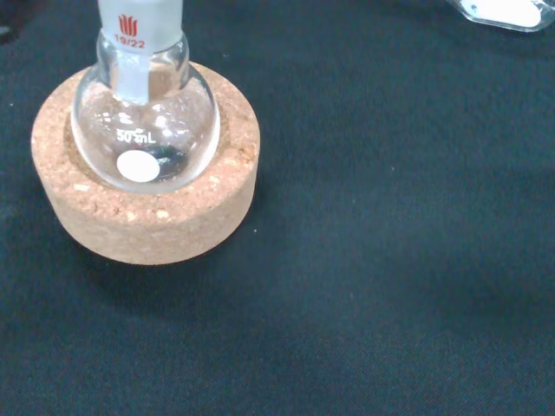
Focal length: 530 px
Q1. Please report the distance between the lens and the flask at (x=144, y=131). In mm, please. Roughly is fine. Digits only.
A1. 154

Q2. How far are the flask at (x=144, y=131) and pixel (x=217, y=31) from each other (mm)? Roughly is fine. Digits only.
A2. 112

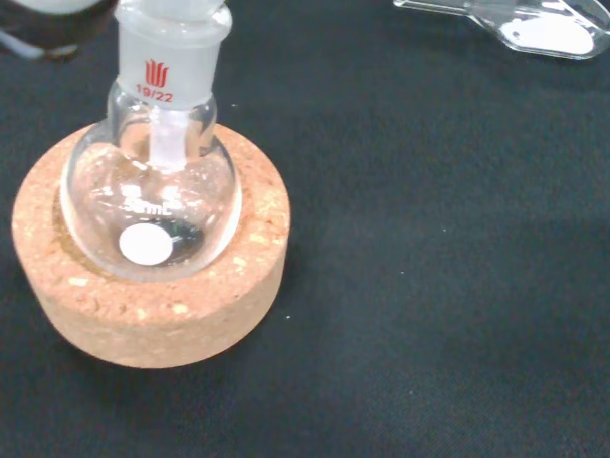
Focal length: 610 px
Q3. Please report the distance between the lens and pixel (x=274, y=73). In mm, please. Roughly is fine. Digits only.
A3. 249

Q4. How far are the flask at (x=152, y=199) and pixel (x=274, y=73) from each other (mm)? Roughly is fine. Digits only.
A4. 118

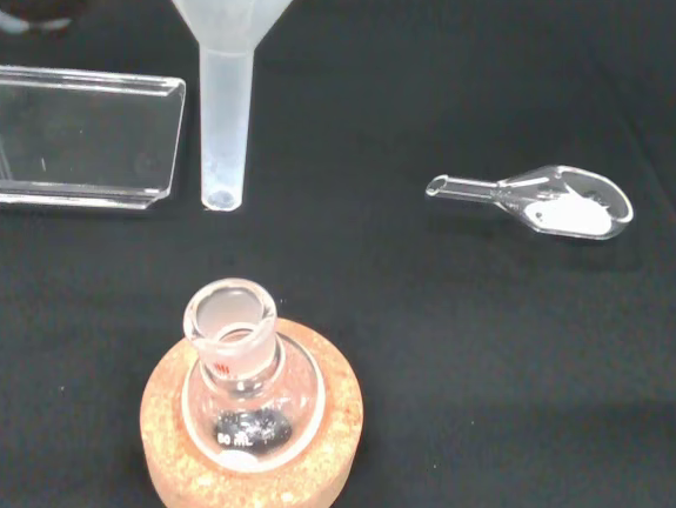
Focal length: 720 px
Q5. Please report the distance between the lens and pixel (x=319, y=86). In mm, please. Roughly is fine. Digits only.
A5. 428

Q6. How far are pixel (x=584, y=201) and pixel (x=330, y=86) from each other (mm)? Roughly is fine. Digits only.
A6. 164

